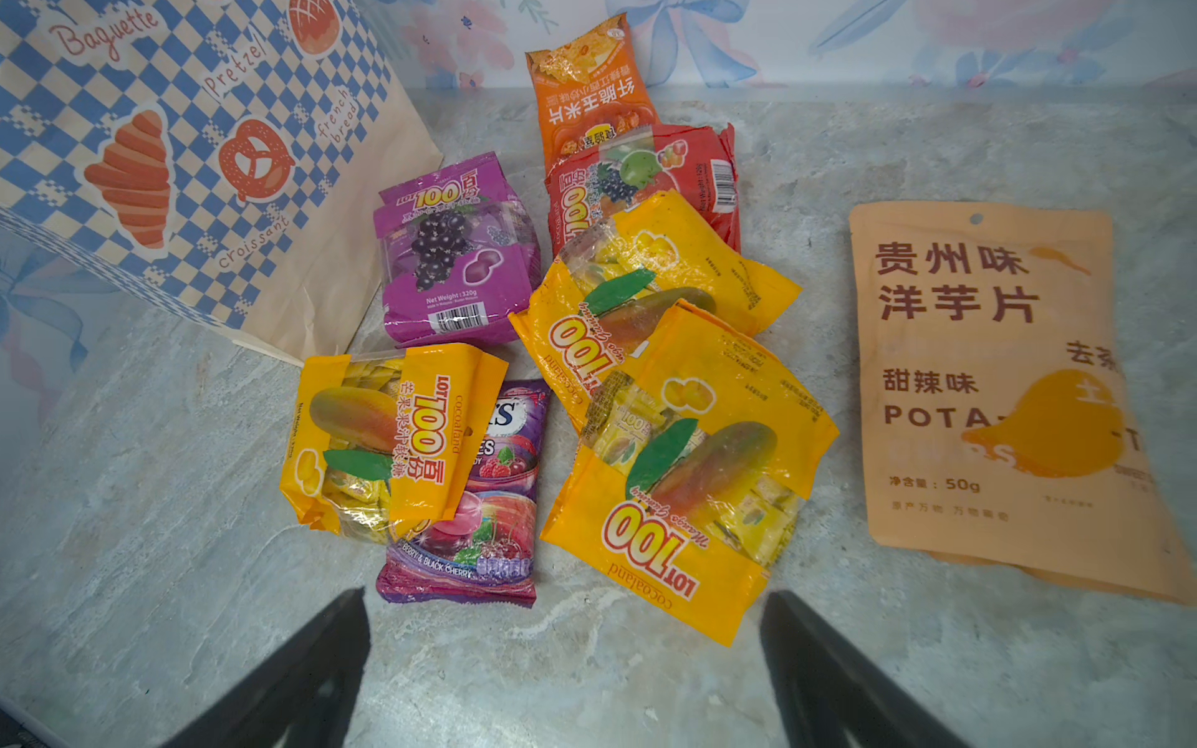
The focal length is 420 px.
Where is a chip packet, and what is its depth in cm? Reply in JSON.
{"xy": [590, 85], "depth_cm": 43.2}
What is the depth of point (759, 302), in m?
0.30
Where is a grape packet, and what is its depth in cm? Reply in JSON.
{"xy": [453, 260], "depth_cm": 36.9}
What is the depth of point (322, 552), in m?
0.37
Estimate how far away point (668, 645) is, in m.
0.29
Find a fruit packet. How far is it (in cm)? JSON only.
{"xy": [646, 176], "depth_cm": 36.2}
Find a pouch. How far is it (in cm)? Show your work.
Location: (992, 375)
Edge pixels: (1012, 205), (1033, 576)
Size in pixels = √((1033 - 1012)² + (576 - 205)²) = 372 px
True size ≈ 26.1 cm
Depth = focal length · true size / size in pixels = 420 · 26.1 / 372 = 29.5 cm
